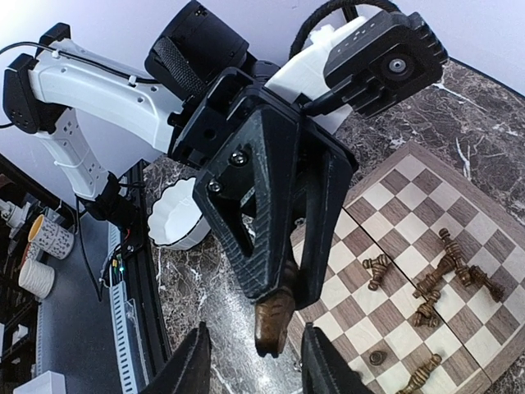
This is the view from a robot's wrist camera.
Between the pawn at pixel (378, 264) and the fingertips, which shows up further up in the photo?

the pawn at pixel (378, 264)

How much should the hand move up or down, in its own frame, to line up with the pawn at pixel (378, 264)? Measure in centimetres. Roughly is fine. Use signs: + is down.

9

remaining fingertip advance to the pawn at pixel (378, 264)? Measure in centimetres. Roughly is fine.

15

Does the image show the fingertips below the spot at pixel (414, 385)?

no

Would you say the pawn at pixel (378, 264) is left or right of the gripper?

right

